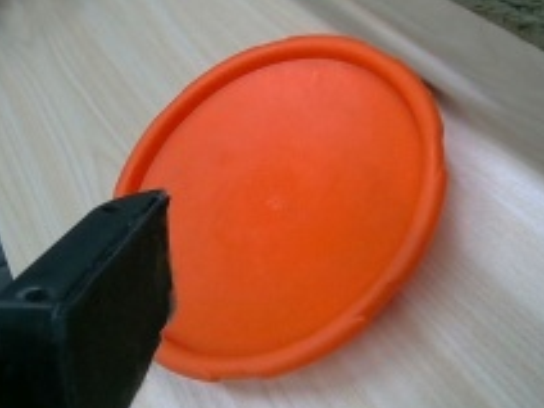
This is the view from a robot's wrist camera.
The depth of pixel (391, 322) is 194 mm.
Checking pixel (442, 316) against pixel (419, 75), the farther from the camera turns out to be pixel (419, 75).
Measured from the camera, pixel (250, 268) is 224 mm away.
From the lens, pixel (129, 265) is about 83 mm away.
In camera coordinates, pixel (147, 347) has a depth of 90 mm.
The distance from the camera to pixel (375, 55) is 221 mm.
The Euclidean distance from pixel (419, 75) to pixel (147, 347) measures 185 mm.
